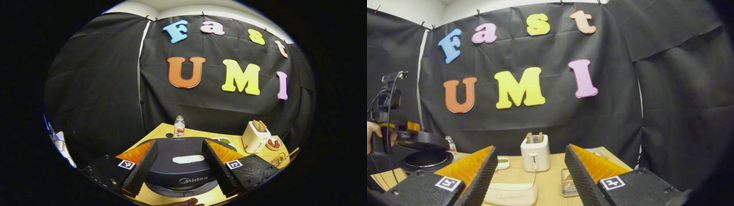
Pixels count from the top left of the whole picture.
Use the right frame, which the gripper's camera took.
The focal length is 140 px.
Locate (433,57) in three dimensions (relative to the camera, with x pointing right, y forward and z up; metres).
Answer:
(-1.032, 0.879, 0.459)

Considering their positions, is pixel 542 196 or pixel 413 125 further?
pixel 542 196

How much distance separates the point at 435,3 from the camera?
1.106 m

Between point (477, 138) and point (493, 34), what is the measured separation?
0.941m

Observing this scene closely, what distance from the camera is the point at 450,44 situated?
900 millimetres

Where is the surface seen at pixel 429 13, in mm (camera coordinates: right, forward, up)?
(-1774, 1075, 1543)

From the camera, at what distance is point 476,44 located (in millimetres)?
936

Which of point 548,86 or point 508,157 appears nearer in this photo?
point 508,157

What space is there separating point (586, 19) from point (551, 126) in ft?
3.320

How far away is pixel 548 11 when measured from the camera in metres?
0.973

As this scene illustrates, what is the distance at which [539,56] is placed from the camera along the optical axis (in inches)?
38.45

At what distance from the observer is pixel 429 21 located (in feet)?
3.767

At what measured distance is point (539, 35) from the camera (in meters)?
0.972

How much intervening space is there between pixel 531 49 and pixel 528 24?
26.9 centimetres

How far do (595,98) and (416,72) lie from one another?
4.945ft

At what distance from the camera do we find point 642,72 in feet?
2.832

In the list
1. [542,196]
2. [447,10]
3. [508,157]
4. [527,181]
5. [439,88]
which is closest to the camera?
[542,196]
